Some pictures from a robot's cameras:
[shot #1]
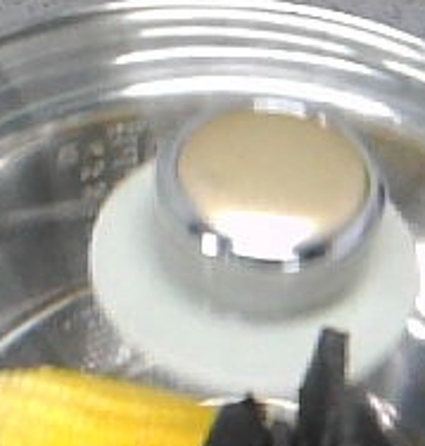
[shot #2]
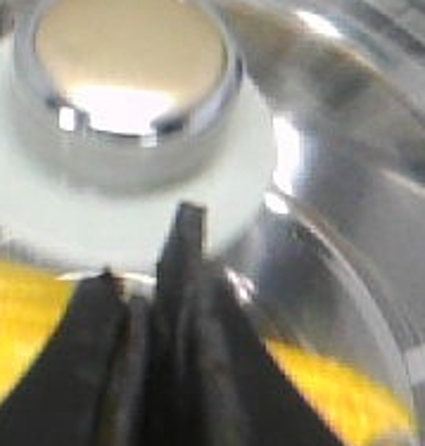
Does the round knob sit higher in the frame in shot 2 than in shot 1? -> yes
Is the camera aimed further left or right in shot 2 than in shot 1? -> right
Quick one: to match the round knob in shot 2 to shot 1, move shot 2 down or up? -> down
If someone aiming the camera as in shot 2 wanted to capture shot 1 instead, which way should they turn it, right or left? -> left
